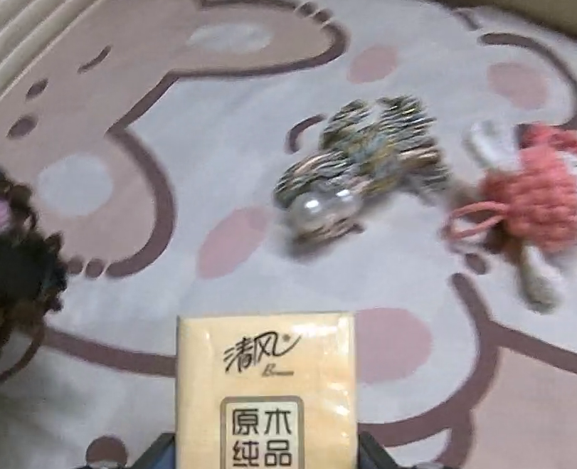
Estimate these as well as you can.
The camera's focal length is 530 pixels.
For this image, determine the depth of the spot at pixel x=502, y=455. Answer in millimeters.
roughly 212 millimeters
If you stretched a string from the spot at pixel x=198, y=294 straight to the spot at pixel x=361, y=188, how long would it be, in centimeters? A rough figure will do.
roughly 10 centimeters
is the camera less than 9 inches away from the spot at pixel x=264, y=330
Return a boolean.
true
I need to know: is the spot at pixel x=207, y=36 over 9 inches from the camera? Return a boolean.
true
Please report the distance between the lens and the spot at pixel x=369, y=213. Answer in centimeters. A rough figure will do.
roughly 29 centimeters
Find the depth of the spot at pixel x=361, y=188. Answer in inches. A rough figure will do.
roughly 11 inches
